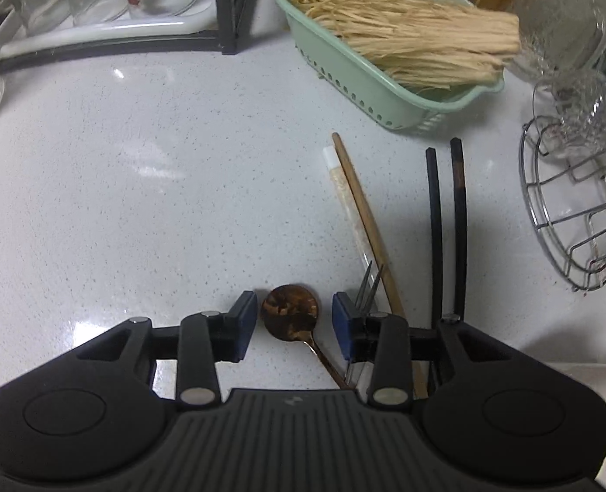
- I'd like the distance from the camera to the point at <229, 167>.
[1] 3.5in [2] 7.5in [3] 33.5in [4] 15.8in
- [2]
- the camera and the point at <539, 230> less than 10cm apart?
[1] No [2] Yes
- [1]
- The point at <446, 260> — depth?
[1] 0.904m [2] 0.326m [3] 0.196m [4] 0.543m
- [3]
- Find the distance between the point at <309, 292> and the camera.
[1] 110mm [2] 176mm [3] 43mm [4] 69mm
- [2]
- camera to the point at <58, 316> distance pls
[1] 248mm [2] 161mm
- [2]
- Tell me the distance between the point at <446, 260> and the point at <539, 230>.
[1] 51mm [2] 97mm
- [2]
